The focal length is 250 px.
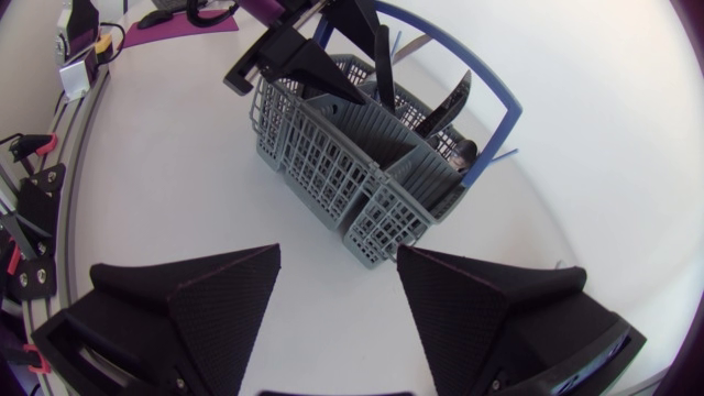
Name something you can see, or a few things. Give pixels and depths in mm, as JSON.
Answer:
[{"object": "basket", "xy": [352, 165], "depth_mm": 211}]

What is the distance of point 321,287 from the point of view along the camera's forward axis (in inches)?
9.24

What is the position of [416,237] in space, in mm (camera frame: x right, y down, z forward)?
(63, 44, 204)

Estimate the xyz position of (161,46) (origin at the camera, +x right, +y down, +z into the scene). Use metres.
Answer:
(-0.429, -0.330, 0.408)

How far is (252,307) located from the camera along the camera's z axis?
0.253 feet

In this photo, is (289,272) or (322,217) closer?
(289,272)

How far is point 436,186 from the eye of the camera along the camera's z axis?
0.842 feet

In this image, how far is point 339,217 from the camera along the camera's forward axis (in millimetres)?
255

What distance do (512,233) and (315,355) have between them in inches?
15.61

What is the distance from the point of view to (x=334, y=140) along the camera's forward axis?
0.21 meters

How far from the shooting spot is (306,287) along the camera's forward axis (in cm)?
23.0

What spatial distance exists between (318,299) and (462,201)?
0.29m

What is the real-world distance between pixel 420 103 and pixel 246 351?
0.968 ft

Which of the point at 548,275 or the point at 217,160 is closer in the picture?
the point at 548,275

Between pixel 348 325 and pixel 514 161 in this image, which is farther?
pixel 514 161

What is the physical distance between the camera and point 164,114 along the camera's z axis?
298 mm

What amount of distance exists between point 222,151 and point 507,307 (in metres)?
0.33

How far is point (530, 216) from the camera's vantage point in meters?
0.44
